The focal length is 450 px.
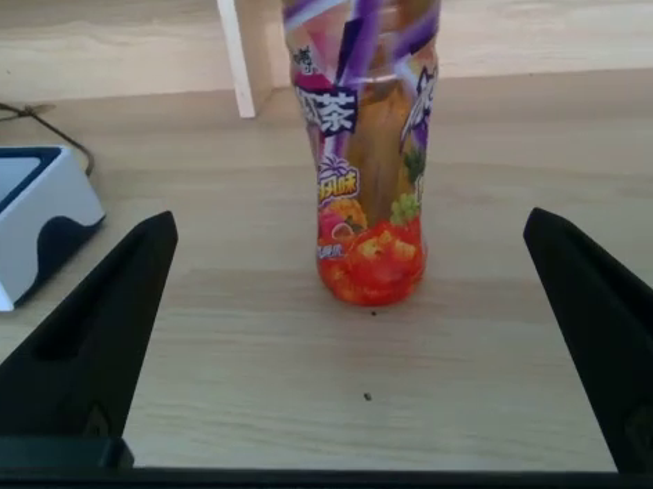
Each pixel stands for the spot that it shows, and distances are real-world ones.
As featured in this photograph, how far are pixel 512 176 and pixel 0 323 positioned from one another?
0.373m

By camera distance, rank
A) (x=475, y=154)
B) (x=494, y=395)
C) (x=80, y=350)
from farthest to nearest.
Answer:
1. (x=475, y=154)
2. (x=494, y=395)
3. (x=80, y=350)

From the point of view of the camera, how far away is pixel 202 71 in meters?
0.593

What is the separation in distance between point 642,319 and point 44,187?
0.340 meters

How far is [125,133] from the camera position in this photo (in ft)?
1.707

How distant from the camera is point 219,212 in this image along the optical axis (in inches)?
14.14

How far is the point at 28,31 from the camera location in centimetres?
59.6

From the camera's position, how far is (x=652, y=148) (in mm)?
371

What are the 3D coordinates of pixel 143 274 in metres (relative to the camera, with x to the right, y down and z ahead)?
(-0.039, 0.006, 0.097)

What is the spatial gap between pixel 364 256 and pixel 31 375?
178 millimetres

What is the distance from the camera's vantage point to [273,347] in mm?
245

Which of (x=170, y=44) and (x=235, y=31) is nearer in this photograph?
(x=235, y=31)

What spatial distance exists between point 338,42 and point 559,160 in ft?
0.900

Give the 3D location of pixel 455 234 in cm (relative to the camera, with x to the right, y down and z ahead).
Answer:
(8.7, -0.7, 30.5)

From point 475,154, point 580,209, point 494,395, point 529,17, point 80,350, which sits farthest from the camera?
point 529,17

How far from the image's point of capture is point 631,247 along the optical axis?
278 mm

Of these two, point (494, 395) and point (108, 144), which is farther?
point (108, 144)

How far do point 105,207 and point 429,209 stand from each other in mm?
270

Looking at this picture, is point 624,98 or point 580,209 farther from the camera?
point 624,98

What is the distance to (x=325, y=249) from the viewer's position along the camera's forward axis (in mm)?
244

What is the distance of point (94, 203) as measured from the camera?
0.356 meters

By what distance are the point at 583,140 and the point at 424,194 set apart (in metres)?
0.163

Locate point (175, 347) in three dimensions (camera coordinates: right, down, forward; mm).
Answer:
(-84, 57, 252)
